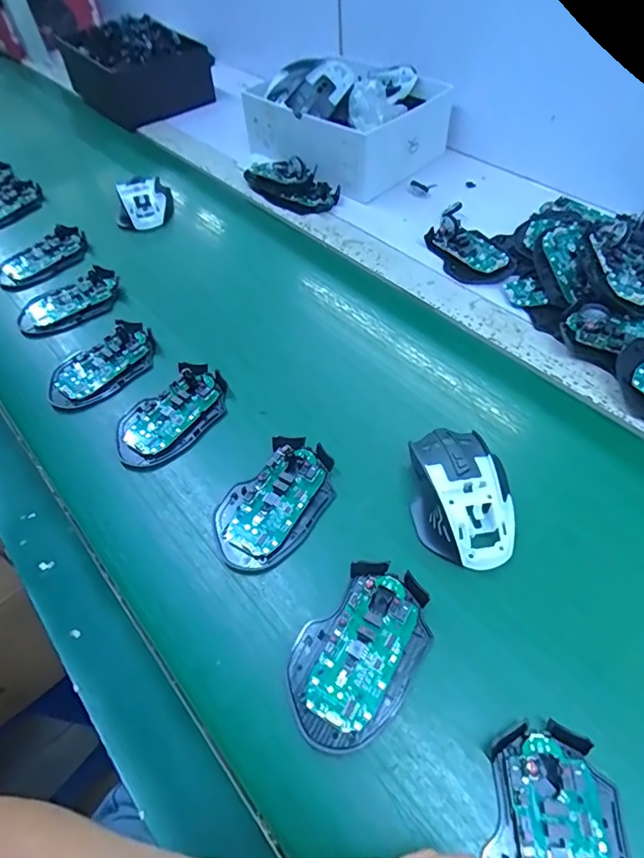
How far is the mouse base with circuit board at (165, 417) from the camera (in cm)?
45.0
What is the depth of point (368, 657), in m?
0.32
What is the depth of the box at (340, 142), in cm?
71.1
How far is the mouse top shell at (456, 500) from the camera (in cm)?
37.8
